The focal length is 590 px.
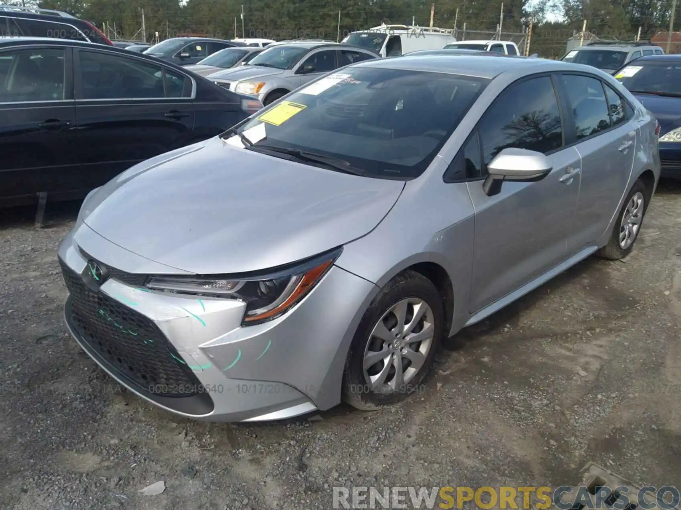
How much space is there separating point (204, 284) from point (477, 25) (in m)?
55.1

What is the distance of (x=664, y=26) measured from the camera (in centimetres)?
5419

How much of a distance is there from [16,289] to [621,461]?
146 inches

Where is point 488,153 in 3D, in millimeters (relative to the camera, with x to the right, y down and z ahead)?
(788, -542, 3153)

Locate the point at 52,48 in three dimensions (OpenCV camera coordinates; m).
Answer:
(-2.41, -1.72, 4.94)

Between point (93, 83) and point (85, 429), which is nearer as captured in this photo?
point (85, 429)

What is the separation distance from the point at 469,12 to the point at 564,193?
2240 inches

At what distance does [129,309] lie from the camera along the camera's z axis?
2.37m

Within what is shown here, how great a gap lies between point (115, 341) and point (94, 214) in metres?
0.68

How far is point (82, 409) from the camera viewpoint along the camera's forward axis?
9.30ft

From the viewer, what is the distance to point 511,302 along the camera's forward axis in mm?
3551

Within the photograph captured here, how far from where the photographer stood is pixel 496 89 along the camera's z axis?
3270 millimetres

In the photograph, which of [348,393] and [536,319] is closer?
[348,393]

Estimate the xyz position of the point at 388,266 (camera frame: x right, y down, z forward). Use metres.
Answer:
(0.20, 0.05, 2.53)

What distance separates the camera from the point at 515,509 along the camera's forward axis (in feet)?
7.92

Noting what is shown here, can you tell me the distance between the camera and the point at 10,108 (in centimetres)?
468

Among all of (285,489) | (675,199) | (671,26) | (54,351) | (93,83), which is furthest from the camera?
(671,26)

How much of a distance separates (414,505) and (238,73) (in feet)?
30.1

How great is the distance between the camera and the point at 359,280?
2440 mm

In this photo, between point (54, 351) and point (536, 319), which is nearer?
point (54, 351)

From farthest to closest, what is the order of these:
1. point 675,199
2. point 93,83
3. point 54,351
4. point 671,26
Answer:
1. point 671,26
2. point 675,199
3. point 93,83
4. point 54,351

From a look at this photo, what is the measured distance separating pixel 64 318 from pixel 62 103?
2.63 metres

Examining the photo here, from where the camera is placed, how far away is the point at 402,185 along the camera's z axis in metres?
2.79
